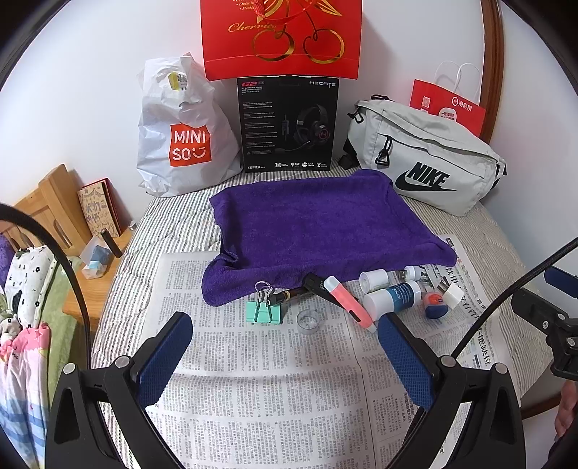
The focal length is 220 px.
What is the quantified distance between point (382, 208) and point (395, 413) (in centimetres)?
35.9

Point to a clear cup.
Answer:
[308, 321]

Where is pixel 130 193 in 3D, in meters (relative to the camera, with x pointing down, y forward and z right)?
(-0.192, 0.591, -0.519)

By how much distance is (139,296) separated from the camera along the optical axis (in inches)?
11.04

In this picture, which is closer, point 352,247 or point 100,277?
point 352,247

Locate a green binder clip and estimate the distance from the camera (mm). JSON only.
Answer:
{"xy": [263, 312], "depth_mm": 257}

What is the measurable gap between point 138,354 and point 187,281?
9.79 inches

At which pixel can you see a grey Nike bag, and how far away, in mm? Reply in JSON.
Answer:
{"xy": [423, 162], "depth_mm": 373}

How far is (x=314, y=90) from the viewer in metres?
0.37

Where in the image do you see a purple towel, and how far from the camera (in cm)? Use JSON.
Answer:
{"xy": [318, 224], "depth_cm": 37.4}

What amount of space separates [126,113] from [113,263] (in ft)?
1.50

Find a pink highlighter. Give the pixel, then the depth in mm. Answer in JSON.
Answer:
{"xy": [348, 303], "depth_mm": 247}

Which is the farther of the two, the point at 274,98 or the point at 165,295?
the point at 274,98

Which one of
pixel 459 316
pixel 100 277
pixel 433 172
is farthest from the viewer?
pixel 100 277

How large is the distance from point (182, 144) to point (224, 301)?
30.3 centimetres

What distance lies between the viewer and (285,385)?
7.99 inches

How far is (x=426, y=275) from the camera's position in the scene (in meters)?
0.30

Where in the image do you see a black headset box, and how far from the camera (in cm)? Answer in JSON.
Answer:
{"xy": [288, 123], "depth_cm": 42.1}

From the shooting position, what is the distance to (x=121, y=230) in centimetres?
64.3

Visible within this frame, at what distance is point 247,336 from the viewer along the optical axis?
0.25 meters

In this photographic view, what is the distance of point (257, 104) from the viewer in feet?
1.25

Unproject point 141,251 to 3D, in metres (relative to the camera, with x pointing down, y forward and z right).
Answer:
(0.002, 0.342, -0.262)

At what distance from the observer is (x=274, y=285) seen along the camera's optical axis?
0.28m
